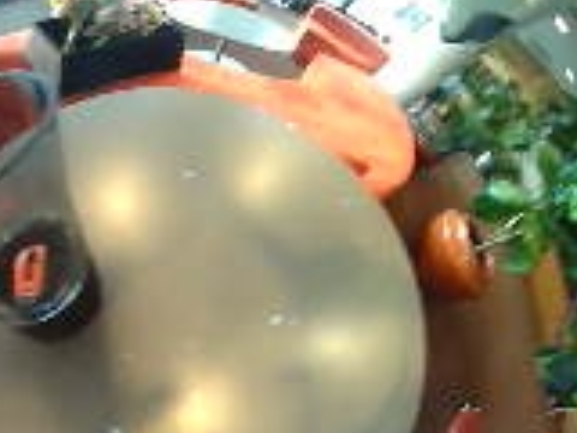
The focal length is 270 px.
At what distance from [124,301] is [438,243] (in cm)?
187.1

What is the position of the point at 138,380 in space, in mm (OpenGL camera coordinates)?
(-176, -172, -240)

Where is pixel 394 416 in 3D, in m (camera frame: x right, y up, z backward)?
(0.212, -0.348, -0.386)

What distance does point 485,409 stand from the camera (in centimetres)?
179.3

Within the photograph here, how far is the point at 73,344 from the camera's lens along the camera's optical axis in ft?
0.751

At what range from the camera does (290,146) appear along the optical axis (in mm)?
615

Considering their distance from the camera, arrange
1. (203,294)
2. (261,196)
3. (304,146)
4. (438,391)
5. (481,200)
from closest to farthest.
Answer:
(203,294) → (261,196) → (304,146) → (481,200) → (438,391)

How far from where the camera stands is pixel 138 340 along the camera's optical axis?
0.267 metres

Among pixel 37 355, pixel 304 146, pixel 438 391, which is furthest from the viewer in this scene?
pixel 438 391

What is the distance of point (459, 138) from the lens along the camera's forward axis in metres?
2.641

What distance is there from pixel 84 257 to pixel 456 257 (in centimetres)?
189.3

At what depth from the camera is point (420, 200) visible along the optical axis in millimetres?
2692

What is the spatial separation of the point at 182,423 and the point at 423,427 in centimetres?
187.4

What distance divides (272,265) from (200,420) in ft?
0.833

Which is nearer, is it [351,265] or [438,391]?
[351,265]

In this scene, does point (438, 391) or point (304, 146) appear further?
point (438, 391)

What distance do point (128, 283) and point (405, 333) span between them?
52.5cm

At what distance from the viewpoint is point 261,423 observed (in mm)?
274

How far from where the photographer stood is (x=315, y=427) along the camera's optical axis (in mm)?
305

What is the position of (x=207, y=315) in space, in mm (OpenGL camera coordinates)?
(-107, -123, -328)

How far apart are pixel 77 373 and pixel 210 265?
8.80 inches

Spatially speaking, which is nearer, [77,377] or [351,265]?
[77,377]

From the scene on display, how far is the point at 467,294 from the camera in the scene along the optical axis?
1.641 m
